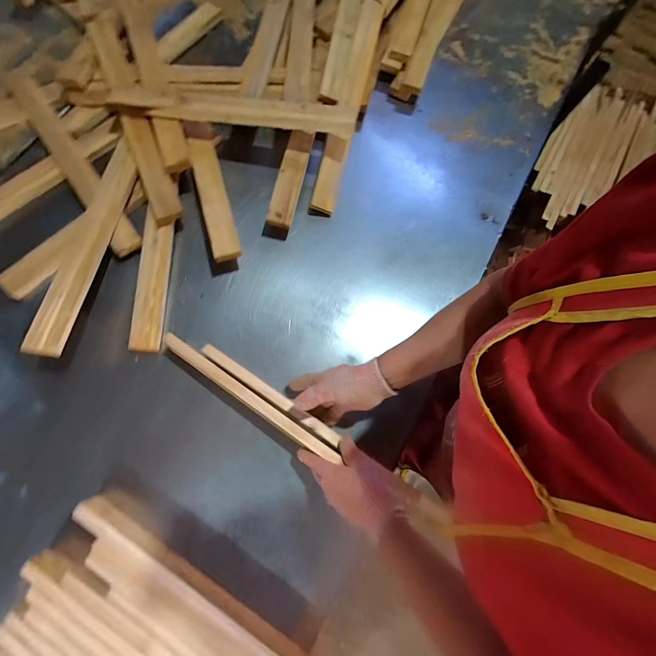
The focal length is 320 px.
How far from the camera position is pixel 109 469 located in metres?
0.557

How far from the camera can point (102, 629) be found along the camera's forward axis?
455 millimetres

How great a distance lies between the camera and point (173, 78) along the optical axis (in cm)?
74.3

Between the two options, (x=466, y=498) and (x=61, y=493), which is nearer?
(x=466, y=498)

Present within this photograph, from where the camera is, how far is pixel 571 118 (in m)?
0.988

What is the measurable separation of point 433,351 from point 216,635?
1.688 ft

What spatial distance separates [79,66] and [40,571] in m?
0.992

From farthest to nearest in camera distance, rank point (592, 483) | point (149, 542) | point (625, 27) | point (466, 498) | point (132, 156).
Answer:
1. point (625, 27)
2. point (132, 156)
3. point (149, 542)
4. point (466, 498)
5. point (592, 483)

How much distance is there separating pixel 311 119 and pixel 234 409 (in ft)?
1.952

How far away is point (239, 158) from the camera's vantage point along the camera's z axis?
2.602 ft

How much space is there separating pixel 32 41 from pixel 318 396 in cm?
125.0

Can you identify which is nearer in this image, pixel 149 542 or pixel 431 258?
pixel 149 542

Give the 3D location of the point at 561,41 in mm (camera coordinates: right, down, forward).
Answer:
(678, -834, 924)

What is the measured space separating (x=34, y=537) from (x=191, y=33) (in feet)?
4.022

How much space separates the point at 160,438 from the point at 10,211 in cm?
57.8

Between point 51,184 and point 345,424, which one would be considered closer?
point 345,424

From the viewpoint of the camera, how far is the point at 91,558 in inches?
18.68

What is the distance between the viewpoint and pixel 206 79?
0.738 metres

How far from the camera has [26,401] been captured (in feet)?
1.919

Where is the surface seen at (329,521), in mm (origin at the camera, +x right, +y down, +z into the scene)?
(2, 328, 538)

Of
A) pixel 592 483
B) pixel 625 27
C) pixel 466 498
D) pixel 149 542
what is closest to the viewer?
pixel 592 483

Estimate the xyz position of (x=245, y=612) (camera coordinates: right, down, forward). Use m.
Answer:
(-0.129, 0.446, 0.499)

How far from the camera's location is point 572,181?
3.200 ft
